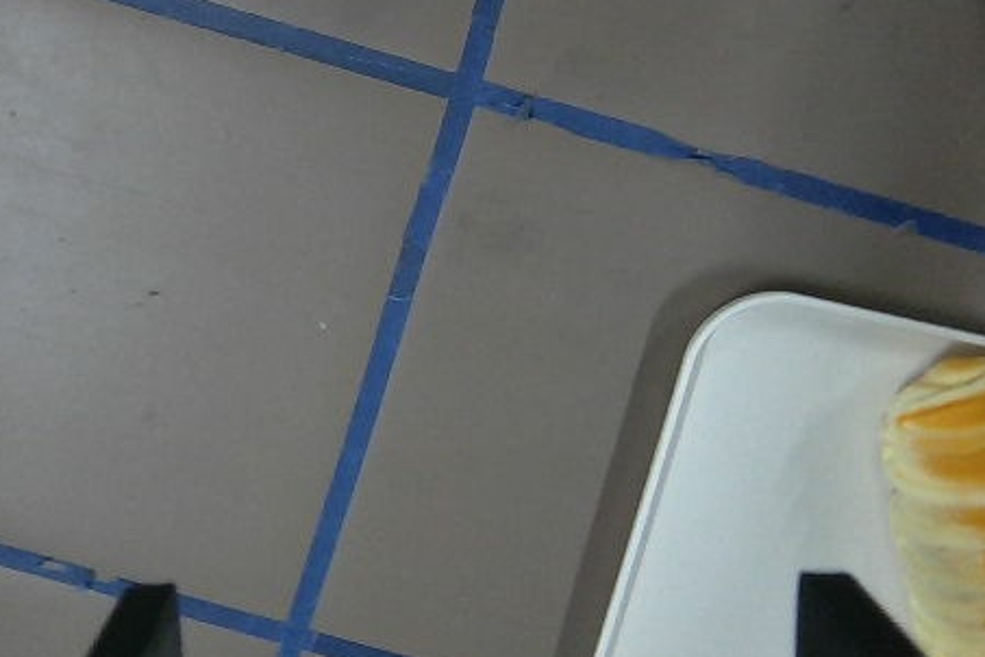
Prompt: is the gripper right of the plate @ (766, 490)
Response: no

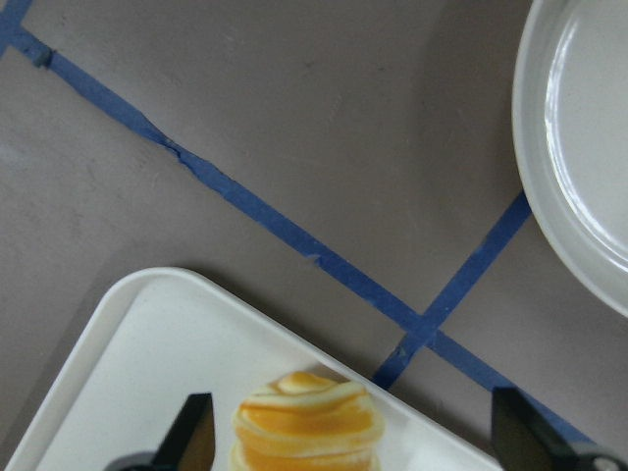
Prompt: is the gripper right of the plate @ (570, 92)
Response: no

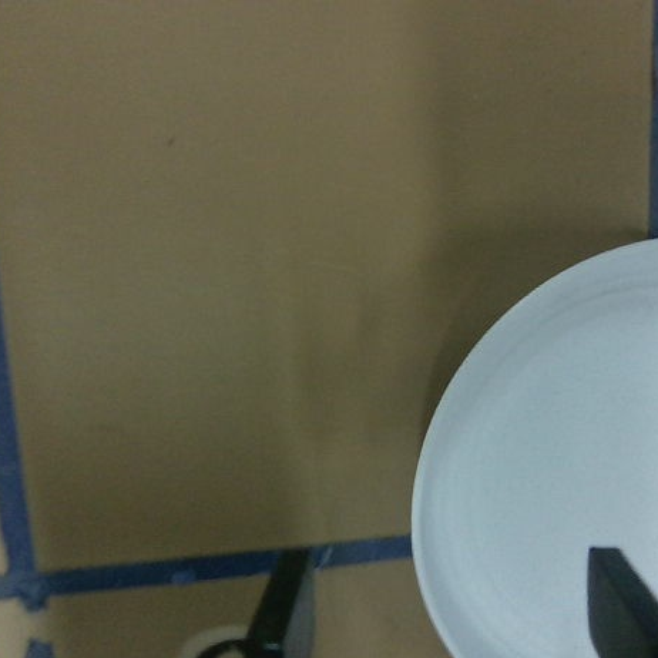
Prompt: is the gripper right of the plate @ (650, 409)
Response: no

